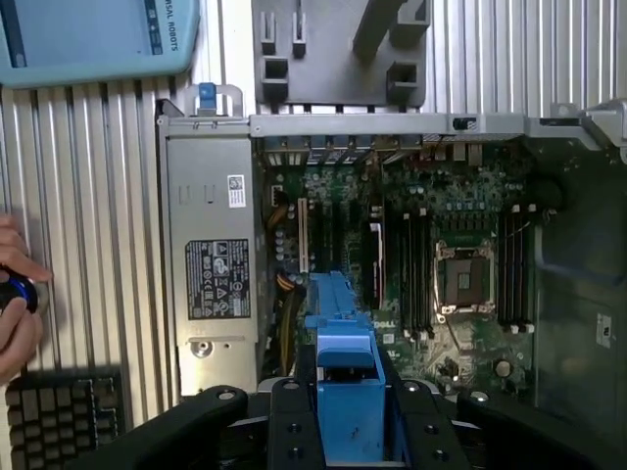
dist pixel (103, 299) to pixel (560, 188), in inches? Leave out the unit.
21.9

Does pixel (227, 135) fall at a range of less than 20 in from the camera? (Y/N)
Y

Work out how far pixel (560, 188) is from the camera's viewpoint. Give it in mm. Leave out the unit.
427

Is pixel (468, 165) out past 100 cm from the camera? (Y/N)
N

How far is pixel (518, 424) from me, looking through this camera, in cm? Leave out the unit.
9.1

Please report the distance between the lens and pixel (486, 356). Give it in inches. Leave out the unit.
19.1

